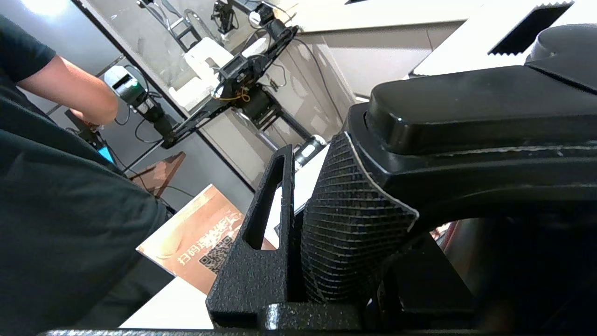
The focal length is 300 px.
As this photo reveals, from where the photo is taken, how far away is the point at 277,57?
58.88 inches

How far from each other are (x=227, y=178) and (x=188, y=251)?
140.4 centimetres

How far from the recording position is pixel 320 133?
5.911 feet

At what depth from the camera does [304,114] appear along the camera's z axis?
169.4cm

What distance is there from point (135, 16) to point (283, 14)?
79.5 centimetres

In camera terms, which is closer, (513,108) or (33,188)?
(513,108)

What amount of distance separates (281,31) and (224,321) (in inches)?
57.19

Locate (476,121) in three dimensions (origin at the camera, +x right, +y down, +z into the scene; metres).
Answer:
(0.026, -0.008, 0.045)

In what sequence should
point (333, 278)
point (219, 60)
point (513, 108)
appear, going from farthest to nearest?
point (219, 60) > point (333, 278) > point (513, 108)

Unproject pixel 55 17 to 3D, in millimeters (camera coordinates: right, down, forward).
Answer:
(-951, -602, 1174)

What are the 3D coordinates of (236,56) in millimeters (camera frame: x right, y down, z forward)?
(-244, -450, 1175)

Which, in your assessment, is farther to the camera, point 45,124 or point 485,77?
point 45,124

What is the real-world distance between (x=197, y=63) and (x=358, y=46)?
2.207 ft

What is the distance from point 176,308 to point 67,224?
0.807ft

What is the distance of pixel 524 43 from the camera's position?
0.755 ft

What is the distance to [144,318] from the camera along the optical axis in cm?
49.4

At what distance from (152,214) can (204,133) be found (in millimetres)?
987

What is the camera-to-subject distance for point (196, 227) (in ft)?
1.077

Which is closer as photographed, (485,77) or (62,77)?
(485,77)

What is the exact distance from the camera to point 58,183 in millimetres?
522

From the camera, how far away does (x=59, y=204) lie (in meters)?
0.516

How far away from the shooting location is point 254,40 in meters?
1.497

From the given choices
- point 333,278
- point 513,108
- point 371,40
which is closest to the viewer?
point 513,108
